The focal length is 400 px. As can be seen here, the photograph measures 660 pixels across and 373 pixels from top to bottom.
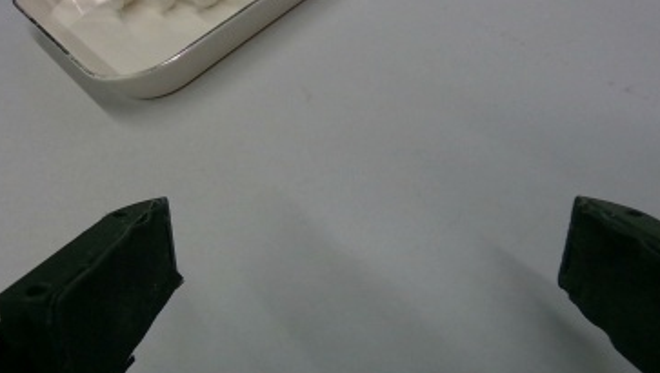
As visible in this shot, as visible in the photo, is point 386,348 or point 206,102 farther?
point 206,102

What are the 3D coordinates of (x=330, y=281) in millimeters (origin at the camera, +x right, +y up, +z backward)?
(0, -28, -118)

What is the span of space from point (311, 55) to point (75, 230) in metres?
0.12

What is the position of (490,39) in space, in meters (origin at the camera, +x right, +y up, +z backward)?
(0.068, 0.062, -0.166)

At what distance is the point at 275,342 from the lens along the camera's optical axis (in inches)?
4.33

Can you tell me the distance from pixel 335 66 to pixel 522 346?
126 mm

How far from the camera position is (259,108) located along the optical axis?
16.3 cm

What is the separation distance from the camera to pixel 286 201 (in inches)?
5.34

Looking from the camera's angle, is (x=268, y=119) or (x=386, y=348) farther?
(x=268, y=119)

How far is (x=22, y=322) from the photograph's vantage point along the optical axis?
2.11 inches

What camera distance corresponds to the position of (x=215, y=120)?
16.3 centimetres

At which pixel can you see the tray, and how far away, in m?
[220, 46], 0.176 m

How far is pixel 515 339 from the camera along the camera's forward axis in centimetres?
10.1

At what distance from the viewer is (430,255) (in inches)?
4.61

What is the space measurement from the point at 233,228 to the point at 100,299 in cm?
7.0

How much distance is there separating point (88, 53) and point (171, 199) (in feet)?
0.38

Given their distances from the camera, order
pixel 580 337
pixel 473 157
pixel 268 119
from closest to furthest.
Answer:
pixel 580 337 → pixel 473 157 → pixel 268 119

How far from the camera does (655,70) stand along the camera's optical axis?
0.14 metres
